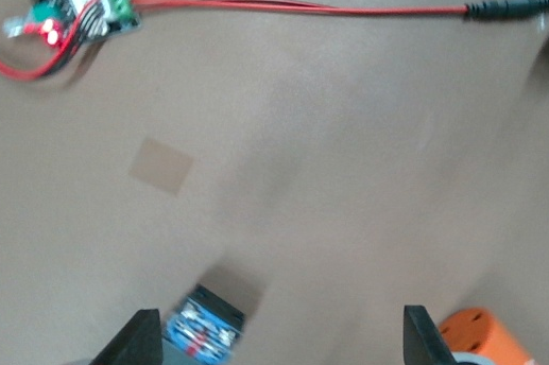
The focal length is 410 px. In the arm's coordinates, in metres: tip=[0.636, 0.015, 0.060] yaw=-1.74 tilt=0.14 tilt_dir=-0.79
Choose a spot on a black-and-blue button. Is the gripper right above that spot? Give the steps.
Black-and-blue button: pixel (203, 328)
Spot straight below the gripper: (282, 275)
Gap right in the image ≈ -0.040 m
Gap up in the image ≈ -0.018 m
Image right, in the arm's axes = (cos(yaw), sin(yaw)) = (cos(-1.74), sin(-1.74)) = (-0.168, -0.986)
Image up, in the arm's axes = (-sin(yaw), cos(yaw)) = (0.986, -0.168)
Move = gap right × image right + gap up × image up = -0.040 × (-0.168, -0.986) + (-0.018) × (0.986, -0.168) = (-0.011, 0.042) m
Target = tip + move = (0.636, 0.015) + (-0.011, 0.042) = (0.625, 0.057) m
Length of the move = √((-0.011)² + 0.042²) = 0.043 m
Lined up (within 0.02 m)? 0.043 ≥ 0.02, so no
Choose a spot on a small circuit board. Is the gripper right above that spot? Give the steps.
Small circuit board: pixel (80, 5)
Spot straight below the gripper: (282, 275)
Gap right in the image ≈ -0.106 m
Gap up in the image ≈ 0.149 m
Image right, in the arm's axes = (cos(yaw), sin(yaw)) = (cos(-1.74), sin(-1.74)) = (-0.168, -0.986)
Image up, in the arm's axes = (-sin(yaw), cos(yaw)) = (0.986, -0.168)
Move = gap right × image right + gap up × image up = -0.106 × (-0.168, -0.986) + 0.149 × (0.986, -0.168) = (0.165, 0.079) m
Target = tip + move = (0.636, 0.015) + (0.165, 0.079) = (0.801, 0.094) m
Length of the move = √(0.165² + 0.079²) = 0.183 m
Lined up (within 0.02 m)? 0.183 ≥ 0.02, so no
